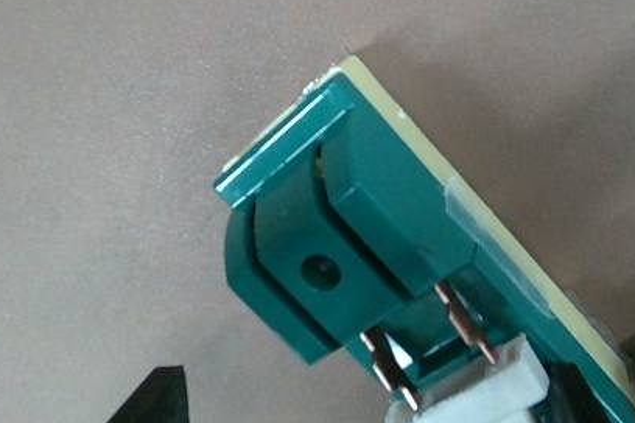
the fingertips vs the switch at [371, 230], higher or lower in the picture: Lower.
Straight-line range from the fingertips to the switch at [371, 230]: 6 centimeters.
